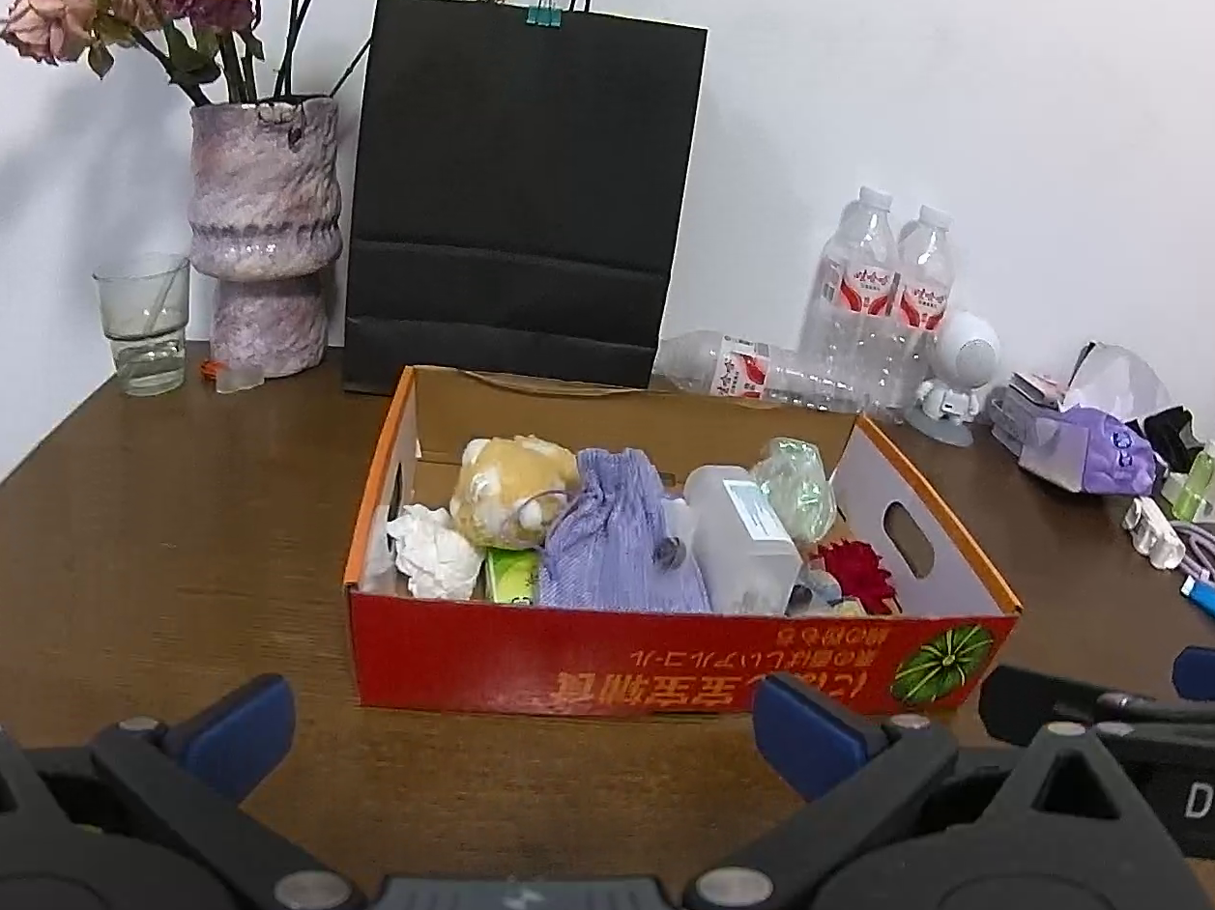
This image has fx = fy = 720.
Which has the narrower real-world width, the fuzzy yellow plush or the cardboard box at pixel (x=421, y=656)? fuzzy yellow plush
The spot occupied by the fuzzy yellow plush at pixel (x=518, y=486) is where the cardboard box at pixel (x=421, y=656) needs to end up; what move in the camera's left/right, up/down and forward/back directions gets it there? (Unit: centimeters) right 4.0, up 7.2, forward 5.8
